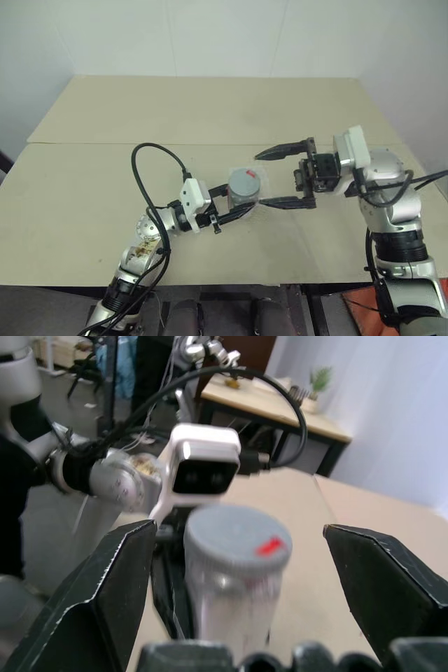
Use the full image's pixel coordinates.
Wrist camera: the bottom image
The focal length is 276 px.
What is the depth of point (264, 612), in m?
0.120
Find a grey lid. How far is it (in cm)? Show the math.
Position in the image: (238, 535)
Opposite edges: (185, 527), (291, 553)
Size in the image = √((291 − 185)² + (553 − 527)²) = 109 px
Actual size ≈ 4.6 cm
Depth = focal length × actual size ÷ size in the image = 276 × 4.6 ÷ 109 = 11.6 cm
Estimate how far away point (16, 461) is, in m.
0.299
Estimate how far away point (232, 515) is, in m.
0.128
